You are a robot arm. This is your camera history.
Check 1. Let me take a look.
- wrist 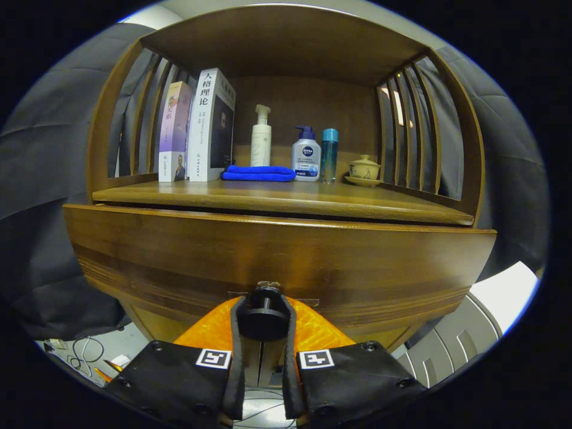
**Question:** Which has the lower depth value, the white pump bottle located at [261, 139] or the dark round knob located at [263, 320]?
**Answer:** The dark round knob

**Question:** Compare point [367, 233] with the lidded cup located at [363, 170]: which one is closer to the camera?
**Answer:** Point [367, 233]

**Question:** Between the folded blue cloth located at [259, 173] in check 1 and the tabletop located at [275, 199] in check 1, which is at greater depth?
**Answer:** The folded blue cloth

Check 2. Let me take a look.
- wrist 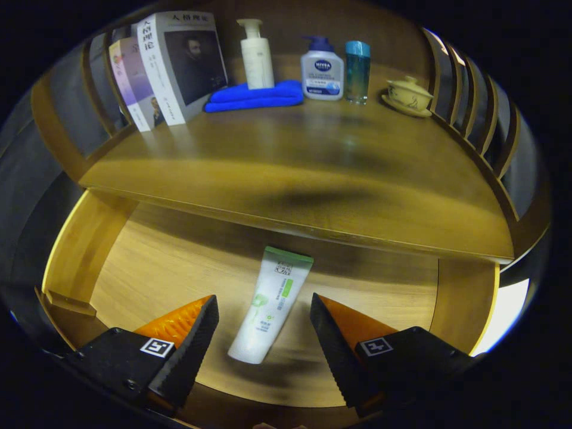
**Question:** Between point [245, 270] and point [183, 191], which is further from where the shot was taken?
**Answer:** Point [245, 270]

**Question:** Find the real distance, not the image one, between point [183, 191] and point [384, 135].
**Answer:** 20.7cm

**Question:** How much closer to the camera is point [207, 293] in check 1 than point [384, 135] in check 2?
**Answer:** 2.7cm

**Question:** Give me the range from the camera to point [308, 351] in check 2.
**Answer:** 15.4cm

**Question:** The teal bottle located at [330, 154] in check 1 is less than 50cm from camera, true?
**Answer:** Yes

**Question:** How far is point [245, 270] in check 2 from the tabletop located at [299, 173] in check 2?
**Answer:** 14.6cm

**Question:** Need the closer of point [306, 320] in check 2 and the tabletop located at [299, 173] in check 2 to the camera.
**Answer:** The tabletop located at [299, 173] in check 2

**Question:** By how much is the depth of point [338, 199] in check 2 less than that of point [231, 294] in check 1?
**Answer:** 2.8cm

